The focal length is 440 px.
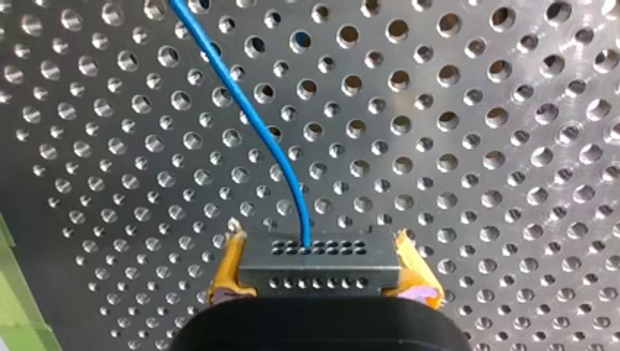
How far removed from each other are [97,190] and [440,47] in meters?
0.187

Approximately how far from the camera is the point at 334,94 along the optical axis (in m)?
0.195

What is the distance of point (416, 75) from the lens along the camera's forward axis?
0.187 meters

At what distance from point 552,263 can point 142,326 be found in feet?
0.801

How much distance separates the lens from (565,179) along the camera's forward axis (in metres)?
0.201

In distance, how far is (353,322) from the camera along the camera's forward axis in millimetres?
79

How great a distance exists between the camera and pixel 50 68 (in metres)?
0.208

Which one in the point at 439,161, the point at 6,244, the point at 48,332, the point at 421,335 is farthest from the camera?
the point at 48,332

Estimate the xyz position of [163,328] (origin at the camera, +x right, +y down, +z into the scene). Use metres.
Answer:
(-0.096, 0.090, 0.284)

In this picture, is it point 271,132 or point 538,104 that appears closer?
point 538,104

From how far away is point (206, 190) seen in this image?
22.8cm

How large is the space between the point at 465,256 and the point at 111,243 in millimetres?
196

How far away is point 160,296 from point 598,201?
242 millimetres

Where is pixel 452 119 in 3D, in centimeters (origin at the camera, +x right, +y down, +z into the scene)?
(6.4, -3.1, 20.1)

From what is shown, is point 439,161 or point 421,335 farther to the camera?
point 439,161

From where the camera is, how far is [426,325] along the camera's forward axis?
0.261ft

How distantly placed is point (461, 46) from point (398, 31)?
0.085 ft

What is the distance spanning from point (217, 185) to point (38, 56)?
0.100m

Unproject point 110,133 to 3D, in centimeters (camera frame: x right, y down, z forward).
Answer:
(-10.0, -2.7, 21.9)

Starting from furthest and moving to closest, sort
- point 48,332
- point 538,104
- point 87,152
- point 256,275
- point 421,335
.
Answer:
1. point 48,332
2. point 87,152
3. point 538,104
4. point 256,275
5. point 421,335

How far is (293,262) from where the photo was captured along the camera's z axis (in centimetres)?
11.1

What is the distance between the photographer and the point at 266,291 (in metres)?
0.113

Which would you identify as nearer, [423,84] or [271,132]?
[423,84]
